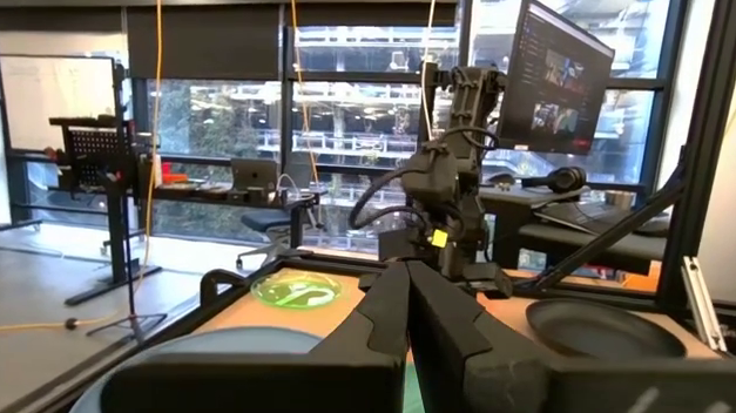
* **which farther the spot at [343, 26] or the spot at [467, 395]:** spot at [343, 26]
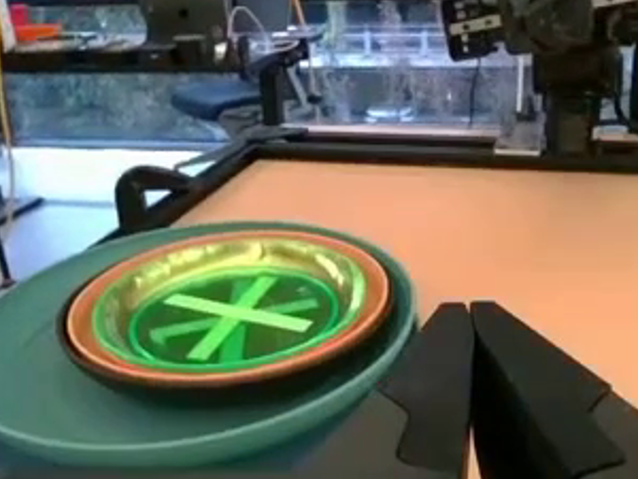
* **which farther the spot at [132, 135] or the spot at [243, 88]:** spot at [132, 135]
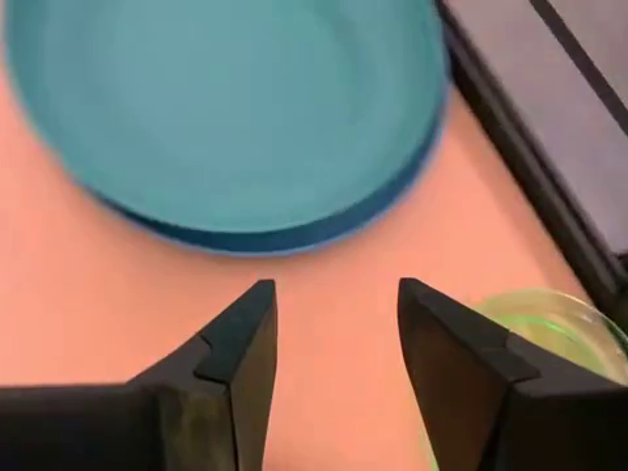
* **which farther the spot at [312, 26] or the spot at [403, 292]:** spot at [312, 26]
